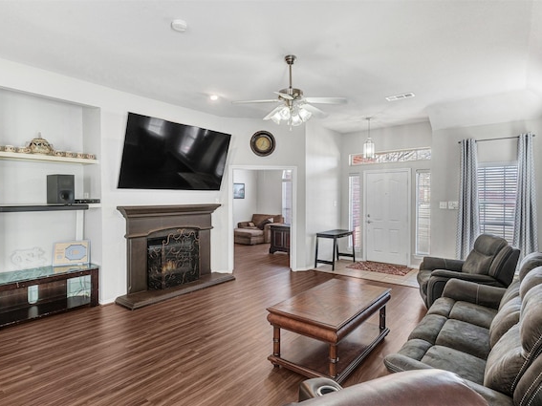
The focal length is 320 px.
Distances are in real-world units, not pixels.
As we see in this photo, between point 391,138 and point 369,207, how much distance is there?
59.0 inches

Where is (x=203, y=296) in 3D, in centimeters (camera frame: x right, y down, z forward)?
(-96, 133, 459)

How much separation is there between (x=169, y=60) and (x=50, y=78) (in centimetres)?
153

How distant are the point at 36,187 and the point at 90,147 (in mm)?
799

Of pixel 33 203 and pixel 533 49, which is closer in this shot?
pixel 533 49

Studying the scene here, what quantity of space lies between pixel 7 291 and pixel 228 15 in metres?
3.90

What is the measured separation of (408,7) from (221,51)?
170cm

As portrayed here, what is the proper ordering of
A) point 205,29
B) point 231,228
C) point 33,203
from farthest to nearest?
point 231,228
point 33,203
point 205,29

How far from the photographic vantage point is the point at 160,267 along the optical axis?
473cm

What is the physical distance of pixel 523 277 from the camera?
2.33m

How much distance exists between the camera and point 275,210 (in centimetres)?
1044

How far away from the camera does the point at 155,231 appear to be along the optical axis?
4700mm

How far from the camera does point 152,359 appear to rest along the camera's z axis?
285 centimetres

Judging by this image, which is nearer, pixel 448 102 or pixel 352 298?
pixel 352 298

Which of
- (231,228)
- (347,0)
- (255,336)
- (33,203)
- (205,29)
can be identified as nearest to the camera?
(347,0)

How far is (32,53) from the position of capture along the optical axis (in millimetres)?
3273

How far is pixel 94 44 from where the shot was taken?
3053 mm

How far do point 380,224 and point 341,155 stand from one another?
1.75m

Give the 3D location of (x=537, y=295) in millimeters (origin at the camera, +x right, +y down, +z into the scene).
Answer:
(1380, 480, 1630)

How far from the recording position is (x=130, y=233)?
14.6ft

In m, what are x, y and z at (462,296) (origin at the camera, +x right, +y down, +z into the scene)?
(1.78, 0.87, 2.95)

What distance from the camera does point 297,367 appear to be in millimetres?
2582

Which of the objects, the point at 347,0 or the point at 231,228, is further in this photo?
the point at 231,228
